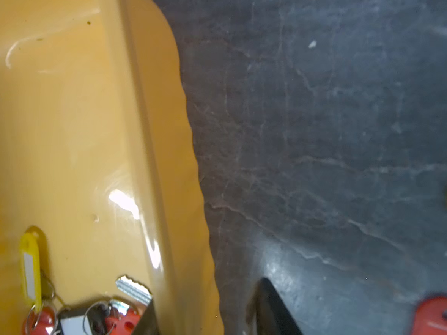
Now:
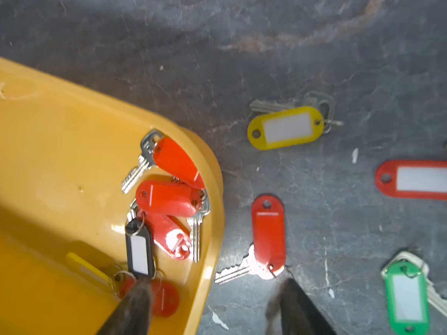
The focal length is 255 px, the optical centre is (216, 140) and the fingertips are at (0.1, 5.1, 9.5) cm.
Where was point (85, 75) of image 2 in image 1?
[177, 30]
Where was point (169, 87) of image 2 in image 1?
[319, 79]
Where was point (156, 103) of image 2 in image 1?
[289, 101]
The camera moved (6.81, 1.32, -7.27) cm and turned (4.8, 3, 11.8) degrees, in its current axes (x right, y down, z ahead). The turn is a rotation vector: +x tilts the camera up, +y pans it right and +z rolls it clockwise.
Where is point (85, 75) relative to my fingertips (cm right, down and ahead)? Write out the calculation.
In image 1: (177, 30)
Lens distortion: small
Without the rotation = (177, 30) rotated by (-4.8, -3, -11.8) degrees = (146, 65)
Shift in x = 146 - 85 = 61 px
Pixels from centre = 146 - 216 = -70 px
Depth = (focal length * move right - pixels from centre * move ahead) / shift = (255 * 6.81 - (-70) * (-7.27)) / 61 = (1736.55 - 508.9) / 61 = 1227.65 / 61 = 20.1 cm
Right of the camera ~ -10.2 cm
Down from the camera ~ -4.7 cm
Offset = (right, down, depth) - fingertips = (-10.2, -4.7, 20.1) - (0.1, 5.1, 9.5) = (-10.3, -9.8, 10.6) cm
Between the fingers? no
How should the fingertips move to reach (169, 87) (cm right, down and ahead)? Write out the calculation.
In image 1: (319, 79)
Lens distortion: small
Without the rotation = (319, 79) rotated by (-4.8, -3, -11.8) degrees = (290, 84)
Shift in x = 290 - 169 = 121 px
Pixels from centre = 290 - 216 = 74 px
Depth = (focal length * move right - pixels from centre * move ahead) / shift = (255 * 6.81 - 74 * (-7.27)) / 121 = (1736.55 - (-537.98)) / 121 = 2274.53 / 121 = 18.8 cm
Right of the camera ~ -3.4 cm
Down from the camera ~ -3.6 cm
Offset = (right, down, depth) - fingertips = (-3.4, -3.6, 18.8) - (0.1, 5.1, 9.5) = (-3.5, -8.7, 9.3) cm
Between the fingers? no
